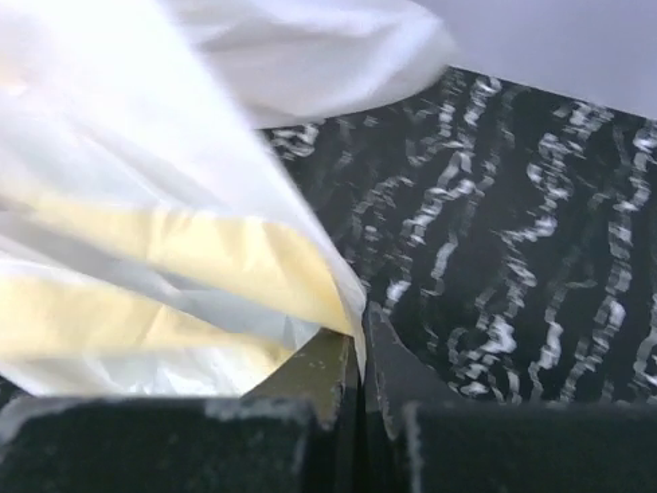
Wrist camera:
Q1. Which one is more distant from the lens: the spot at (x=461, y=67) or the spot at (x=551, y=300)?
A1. spot at (x=461, y=67)

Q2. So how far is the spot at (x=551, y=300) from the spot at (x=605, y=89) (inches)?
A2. 11.7

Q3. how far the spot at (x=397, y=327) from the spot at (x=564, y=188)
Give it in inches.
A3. 10.7

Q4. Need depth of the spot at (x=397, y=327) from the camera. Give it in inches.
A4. 22.8

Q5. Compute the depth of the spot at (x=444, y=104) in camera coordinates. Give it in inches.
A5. 27.7

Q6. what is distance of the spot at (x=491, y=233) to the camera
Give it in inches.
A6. 24.2

